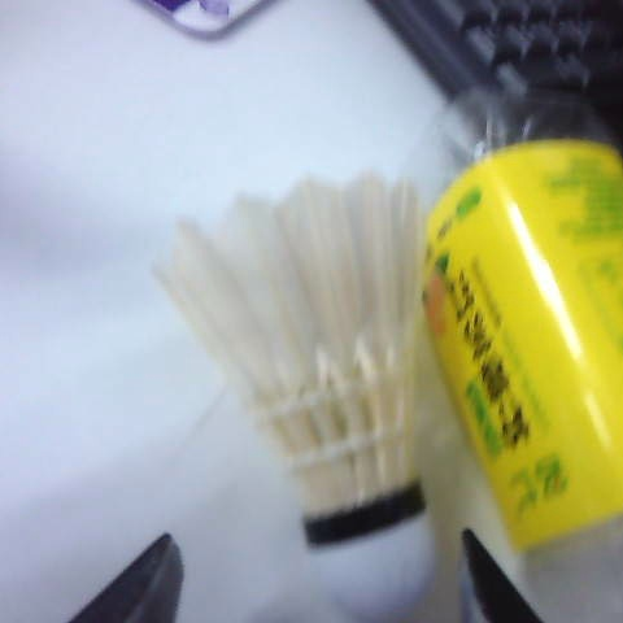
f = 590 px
(1) fingers to the shuttlecock how far
Reply in plain English.
Solution: The shuttlecock sits 0.043m from the gripper's fingertips.
(2) Left or right of the claw is the yellow label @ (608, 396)? Reply in plain English.
Solution: In this image, the yellow label sits on the gripper's right.
(3) Along the direction of approach, how far does the yellow label lie ahead of the tips? Reply in plain English.
Solution: Ignoring sideways offset, the yellow label is ahead of the fingertips along the tool axis by 0.029m.
